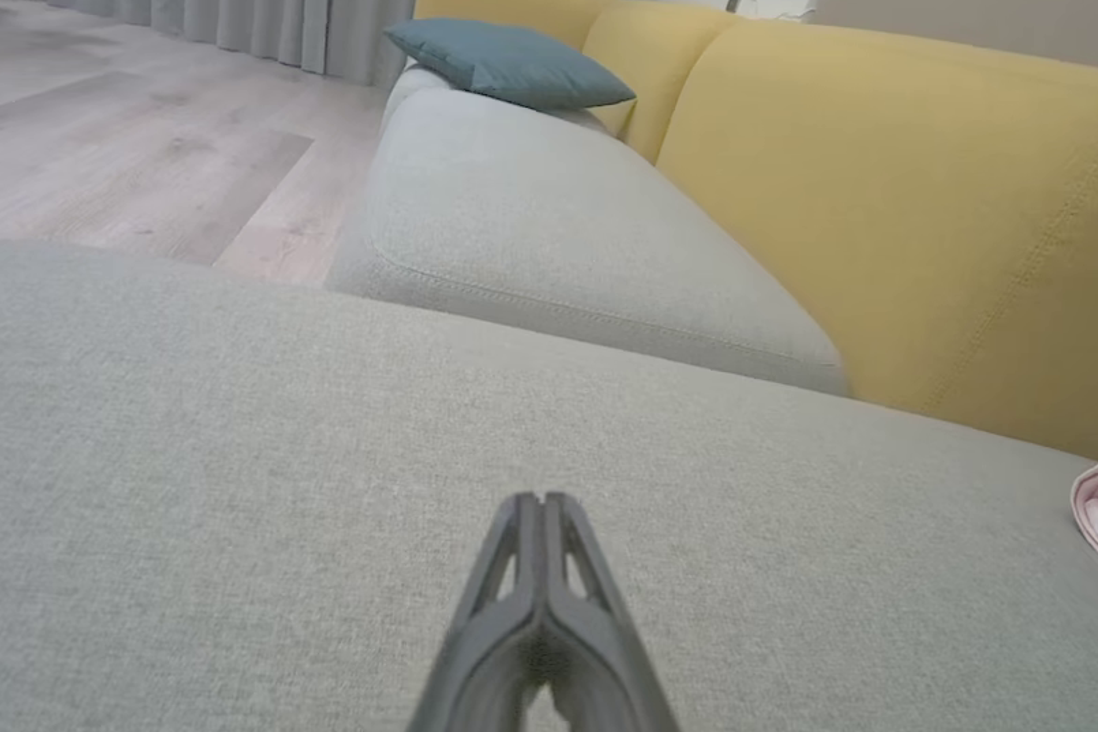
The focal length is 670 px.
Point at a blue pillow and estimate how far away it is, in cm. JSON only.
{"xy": [509, 63], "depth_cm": 154.1}
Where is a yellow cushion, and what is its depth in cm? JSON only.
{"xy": [1011, 210], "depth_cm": 62.7}
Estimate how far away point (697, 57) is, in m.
1.516
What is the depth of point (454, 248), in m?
0.638
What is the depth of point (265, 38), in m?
3.202
